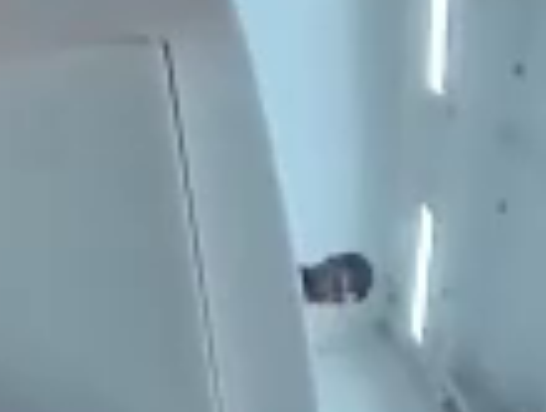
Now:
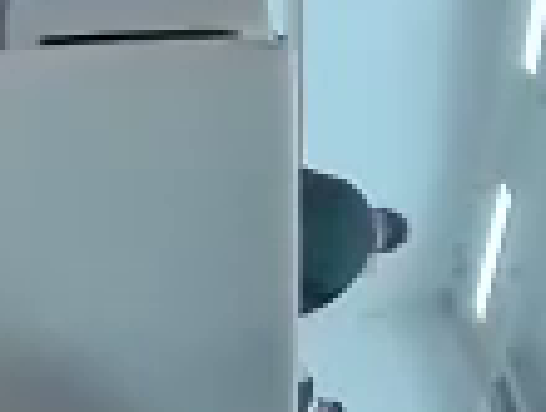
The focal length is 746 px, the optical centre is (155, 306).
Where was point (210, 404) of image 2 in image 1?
moved
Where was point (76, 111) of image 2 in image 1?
moved
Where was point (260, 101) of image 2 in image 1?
moved
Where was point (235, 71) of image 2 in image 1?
moved
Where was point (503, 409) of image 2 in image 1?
out of view
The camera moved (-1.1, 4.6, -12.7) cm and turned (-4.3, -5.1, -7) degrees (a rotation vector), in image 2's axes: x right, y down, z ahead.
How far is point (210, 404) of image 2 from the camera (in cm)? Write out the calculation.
In image 1: it moved, so can't triangulate
Depth: about 9.6 cm
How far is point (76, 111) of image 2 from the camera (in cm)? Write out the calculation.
In image 1: it moved, so can't triangulate
Depth: about 8.6 cm
